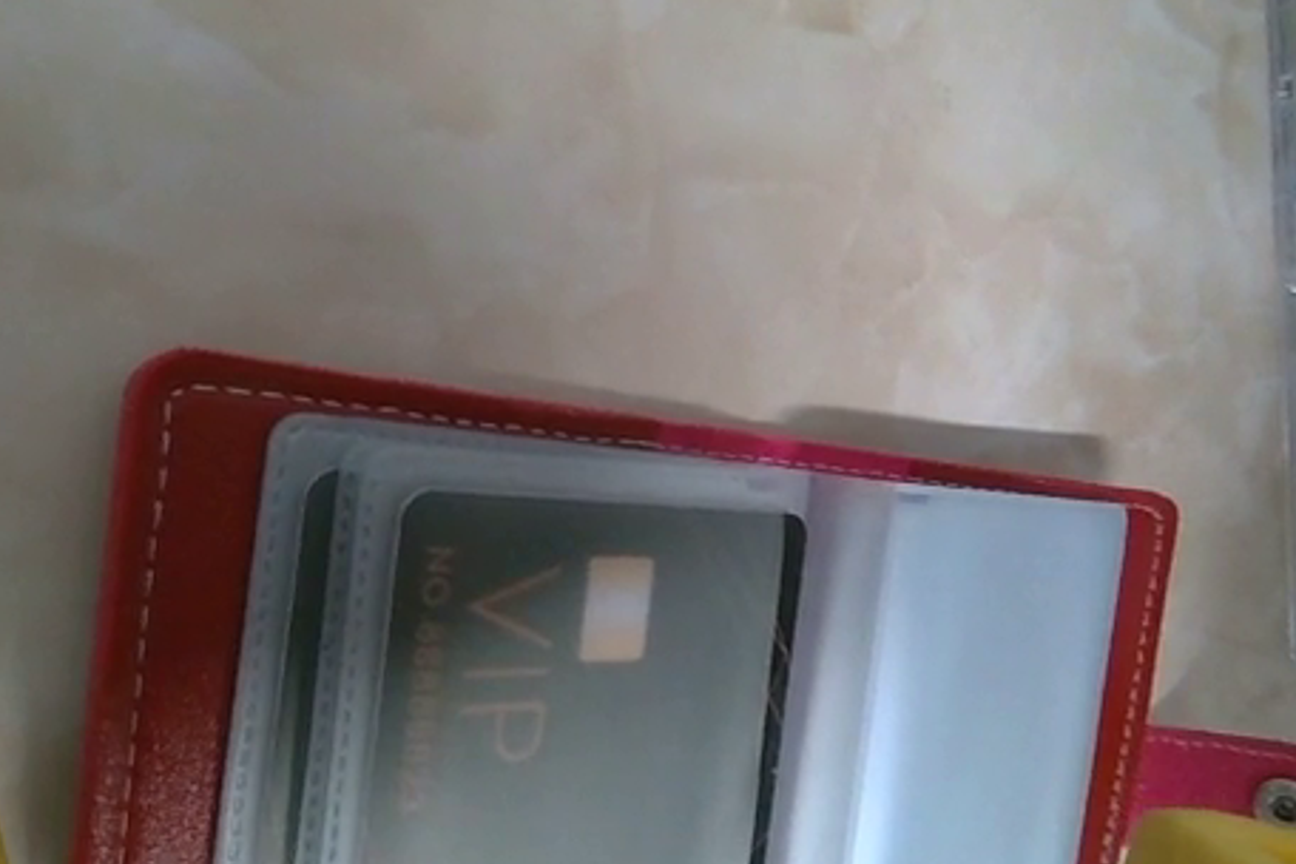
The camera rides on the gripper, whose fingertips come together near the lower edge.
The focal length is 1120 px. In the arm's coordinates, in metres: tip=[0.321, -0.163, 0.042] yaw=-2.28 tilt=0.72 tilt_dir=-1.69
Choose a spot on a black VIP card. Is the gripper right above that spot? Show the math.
Black VIP card: at (584, 652)
Where the gripper would land: (439, 782)
Offset right in the image ≈ 0.016 m
Offset up in the image ≈ 0.012 m
Image right, in the arm's axes = (cos(yaw), sin(yaw)) = (cos(-2.28), sin(-2.28)) = (-0.651, -0.759)
Image up, in the arm's axes = (-sin(yaw), cos(yaw)) = (0.759, -0.651)
Move = offset right × image right + offset up × image up = 0.016 × (-0.651, -0.759) + 0.012 × (0.759, -0.651) = (-0.001, -0.020) m
New position = tip + move = (0.321, -0.163) + (-0.001, -0.020) = (0.320, -0.183) m
Length of the move = √((-0.001)² + (-0.020)²) = 0.02002 m
Lined up (within 0.02 m)? 0.02002 ≥ 0.02, so no
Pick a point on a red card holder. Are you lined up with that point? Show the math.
Red card holder: at (197, 419)
Where the gripper would land: (439, 782)
Offset right in the image ≈ -0.022 m
Offset up in the image ≈ 0.036 m
Image right, in the arm's axes = (cos(yaw), sin(yaw)) = (cos(-2.28), sin(-2.28)) = (-0.651, -0.759)
Image up, in the arm's axes = (-sin(yaw), cos(yaw)) = (0.759, -0.651)
Move = offset right × image right + offset up × image up = -0.022 × (-0.651, -0.759) + 0.036 × (0.759, -0.651) = (0.042, -0.007) m
New position = tip + move = (0.321, -0.163) + (0.042, -0.007) = (0.363, -0.170) m
Length of the move = √(0.042² + (-0.007)²) = 0.043 m
Lined up (within 0.02 m)? 0.043 ≥ 0.02, so no
